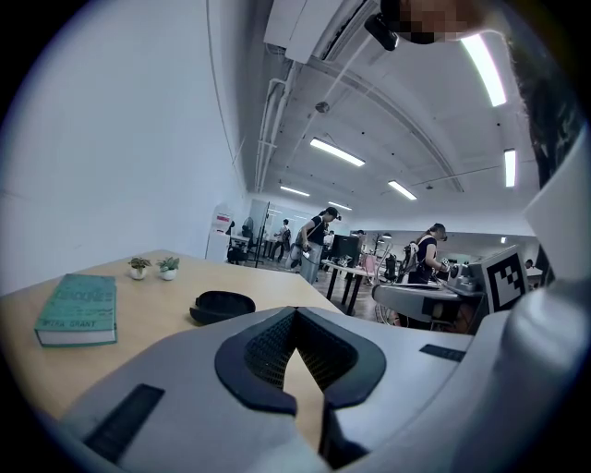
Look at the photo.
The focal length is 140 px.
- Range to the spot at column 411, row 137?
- 220.3 cm
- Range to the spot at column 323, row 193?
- 542.6 cm
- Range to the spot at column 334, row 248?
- 235.3 cm
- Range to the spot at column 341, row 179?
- 490.2 cm
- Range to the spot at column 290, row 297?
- 59.5 cm
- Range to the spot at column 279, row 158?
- 445.2 cm
